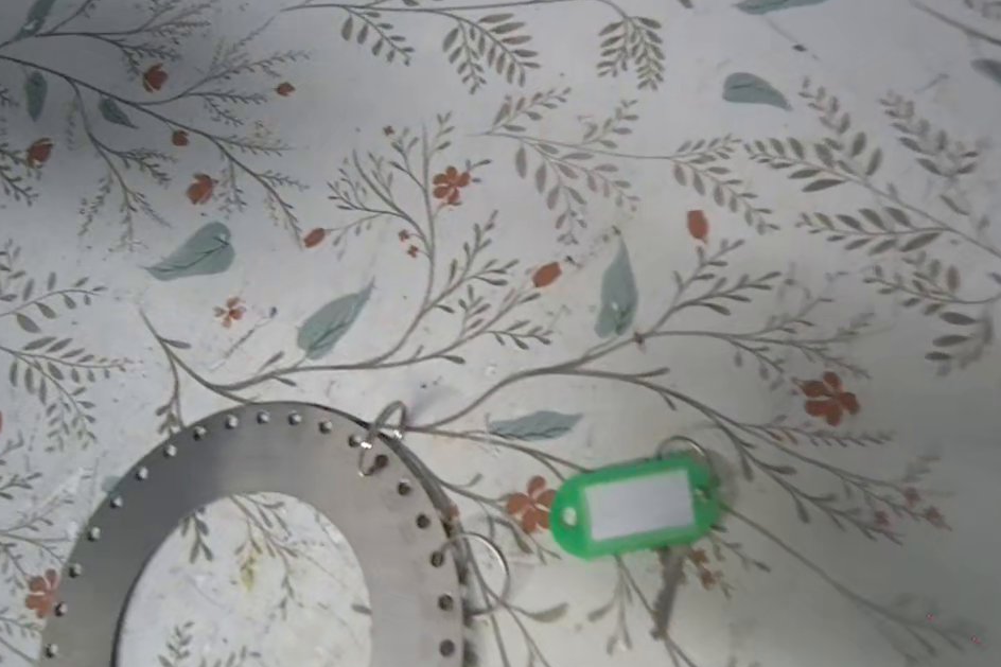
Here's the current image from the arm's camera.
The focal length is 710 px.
Operator: Can you tell how far the green key tag is from the camera?
A. 16 inches
B. 4 inches
C. 8 inches
D. 2 inches
Robot: C
Operator: Along whichever side is longest, how long is the green key tag?
A. 4 inches
B. 2 inches
C. 1 inch
Robot: B
